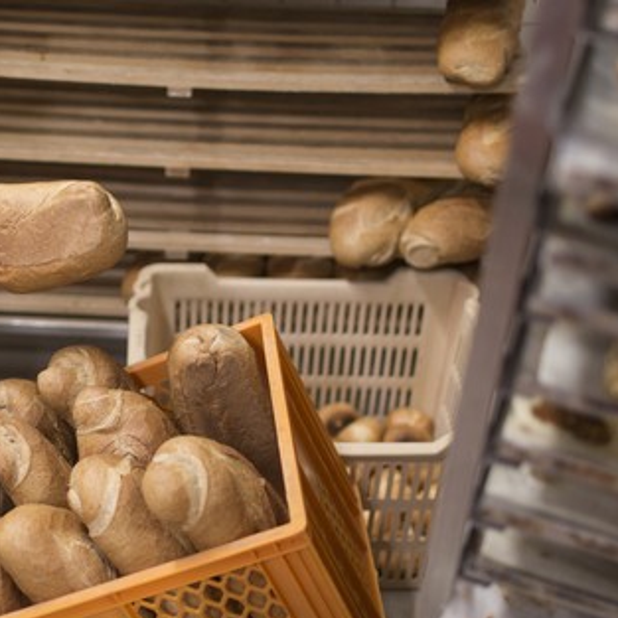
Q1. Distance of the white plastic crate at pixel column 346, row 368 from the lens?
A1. 256 cm

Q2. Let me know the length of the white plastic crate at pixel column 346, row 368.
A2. 54 cm

